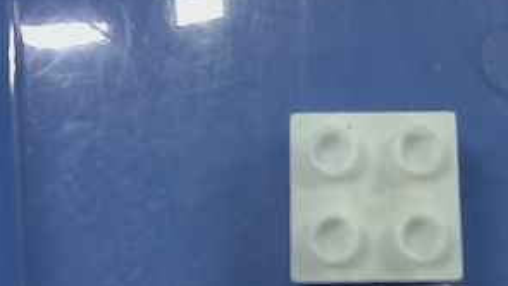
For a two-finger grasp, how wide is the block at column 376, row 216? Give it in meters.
About 0.031 meters, judging by the image.
